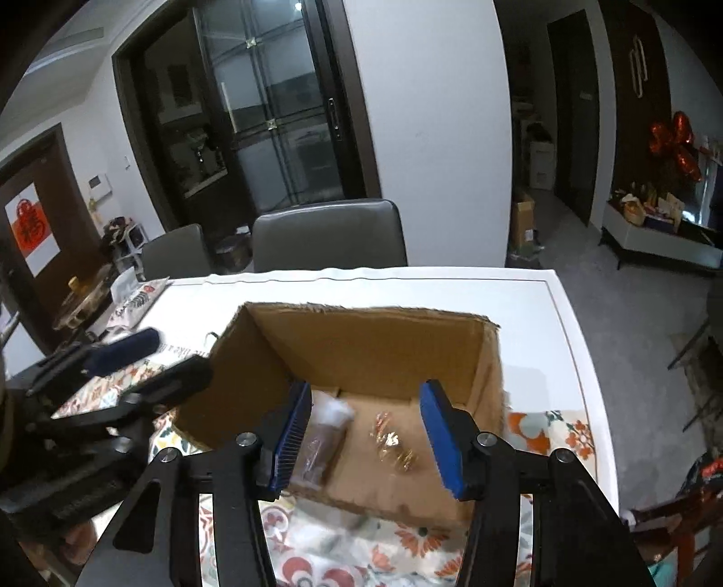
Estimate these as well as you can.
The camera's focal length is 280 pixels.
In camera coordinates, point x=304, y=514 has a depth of 0.2 metres.
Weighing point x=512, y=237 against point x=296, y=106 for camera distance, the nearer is point x=296, y=106.
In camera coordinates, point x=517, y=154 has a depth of 2.6 metres.
